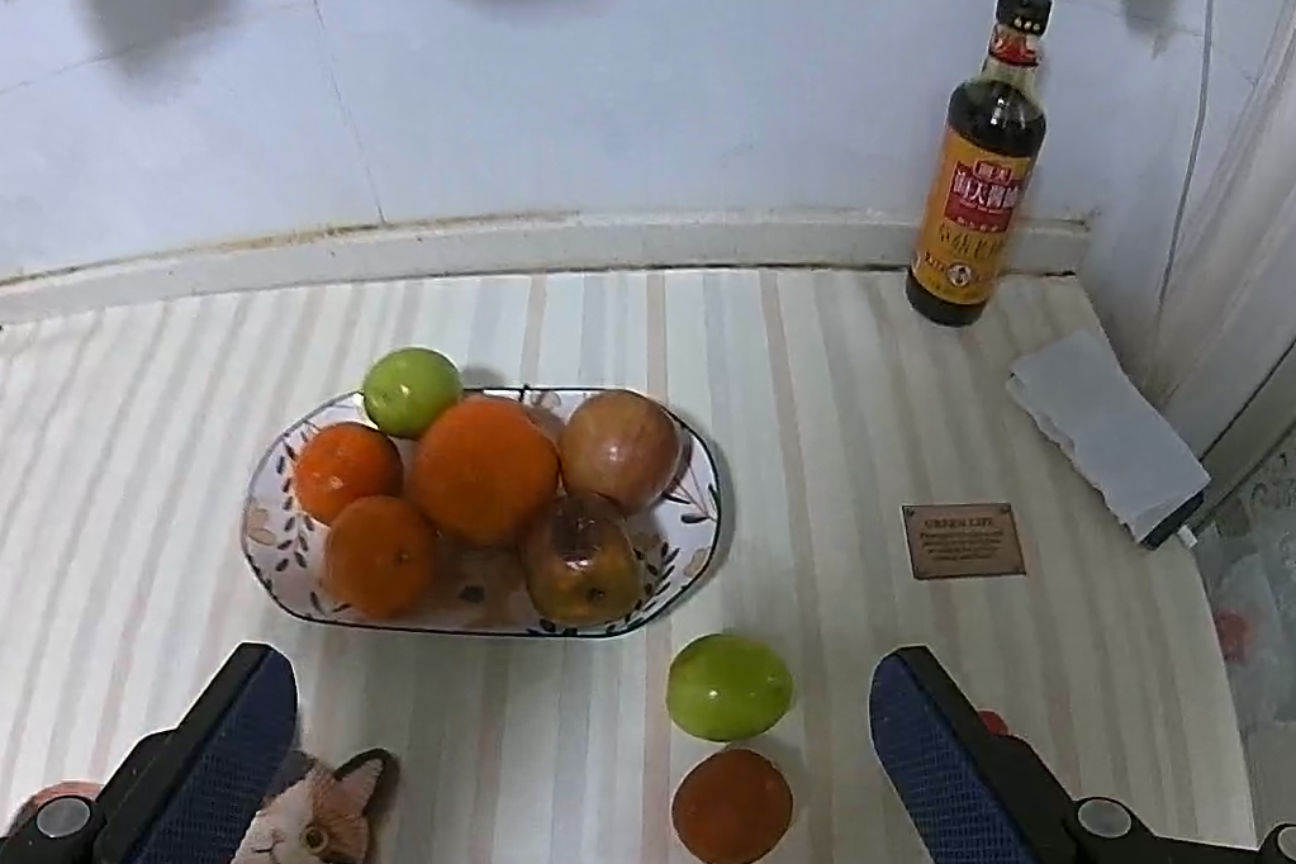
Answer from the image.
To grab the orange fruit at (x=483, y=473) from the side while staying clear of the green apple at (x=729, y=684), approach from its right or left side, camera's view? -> Left
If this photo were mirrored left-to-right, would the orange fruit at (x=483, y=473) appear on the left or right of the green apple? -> Right
